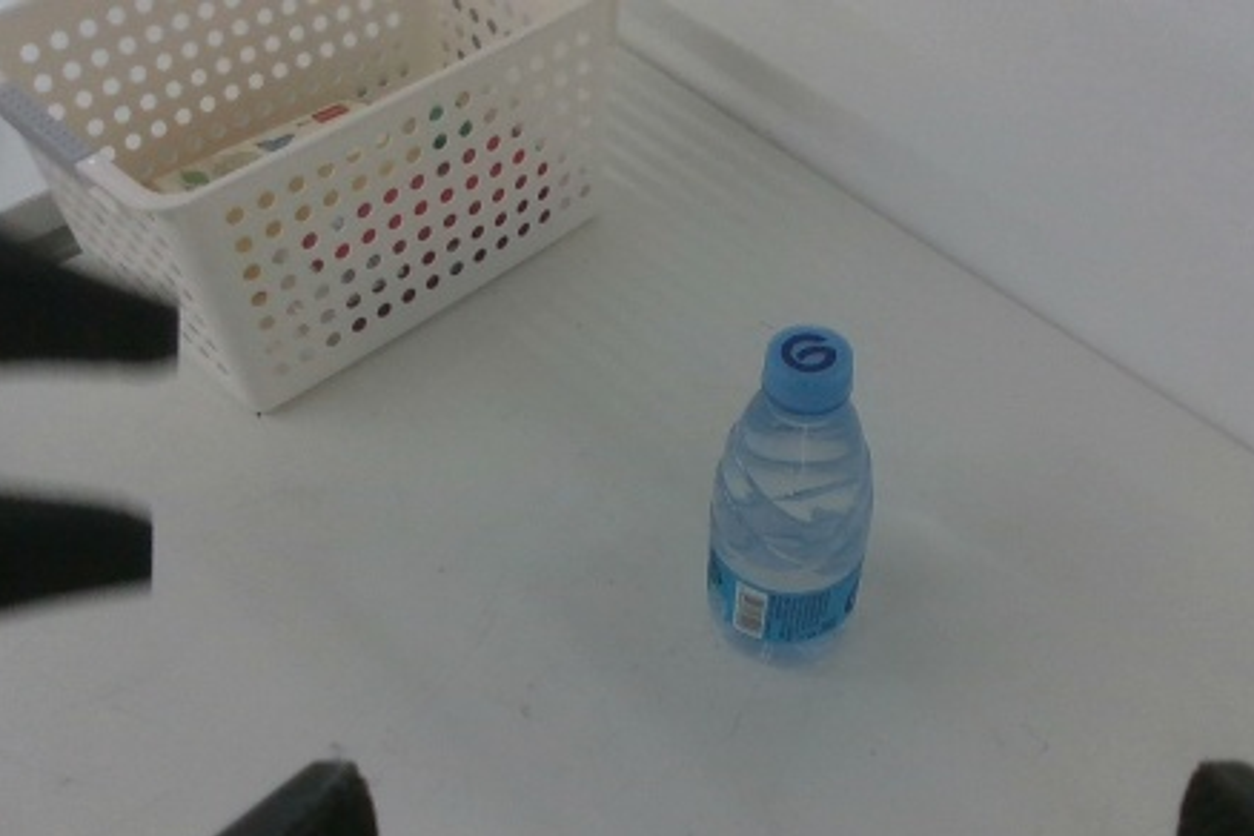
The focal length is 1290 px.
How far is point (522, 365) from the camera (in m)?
0.672
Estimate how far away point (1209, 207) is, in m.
0.610
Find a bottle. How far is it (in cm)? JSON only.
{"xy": [794, 485], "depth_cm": 47.9}
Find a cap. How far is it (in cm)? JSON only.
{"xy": [811, 353], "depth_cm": 45.2}
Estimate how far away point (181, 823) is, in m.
0.516
